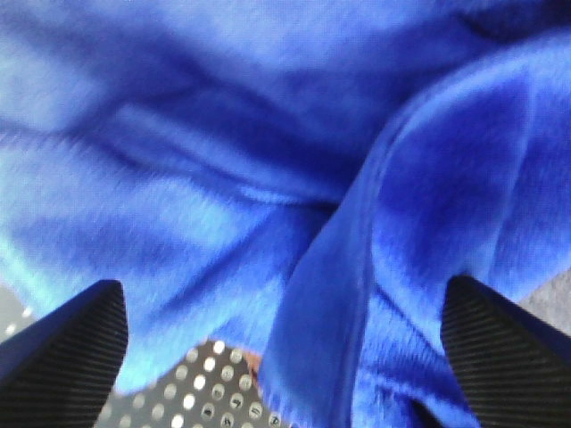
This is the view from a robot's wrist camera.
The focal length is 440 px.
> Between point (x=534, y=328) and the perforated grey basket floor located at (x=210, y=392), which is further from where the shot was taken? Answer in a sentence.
Comparing how far the perforated grey basket floor located at (x=210, y=392) and point (x=534, y=328) are from the camera, the farther is the perforated grey basket floor located at (x=210, y=392).
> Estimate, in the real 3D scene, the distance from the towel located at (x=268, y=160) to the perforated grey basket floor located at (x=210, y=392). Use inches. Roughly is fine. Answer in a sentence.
A straight line from the towel located at (x=268, y=160) to the perforated grey basket floor located at (x=210, y=392) would be 5 inches long.
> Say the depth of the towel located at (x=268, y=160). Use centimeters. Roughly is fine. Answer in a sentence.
The towel located at (x=268, y=160) has a depth from the camera of 14 centimeters.
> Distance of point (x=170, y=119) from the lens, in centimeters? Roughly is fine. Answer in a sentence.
The distance between the lens and point (x=170, y=119) is 15 centimeters.
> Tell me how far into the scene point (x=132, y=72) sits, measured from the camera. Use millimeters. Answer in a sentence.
Point (x=132, y=72) lies at roughly 144 millimeters from the camera.
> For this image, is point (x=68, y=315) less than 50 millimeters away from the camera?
Nope
